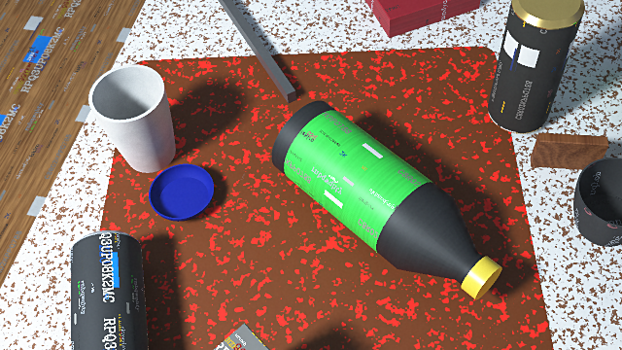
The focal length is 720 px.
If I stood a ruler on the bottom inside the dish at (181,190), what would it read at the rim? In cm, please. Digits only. 1.1
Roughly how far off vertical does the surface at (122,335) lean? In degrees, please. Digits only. 56
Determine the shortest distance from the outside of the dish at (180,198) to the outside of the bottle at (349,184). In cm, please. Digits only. 5.4
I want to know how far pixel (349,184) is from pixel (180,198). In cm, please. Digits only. 15.8
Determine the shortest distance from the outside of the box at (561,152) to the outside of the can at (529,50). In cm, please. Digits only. 2.3
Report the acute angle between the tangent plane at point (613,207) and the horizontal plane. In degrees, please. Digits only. 0
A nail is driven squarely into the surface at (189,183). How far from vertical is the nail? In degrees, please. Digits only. 0
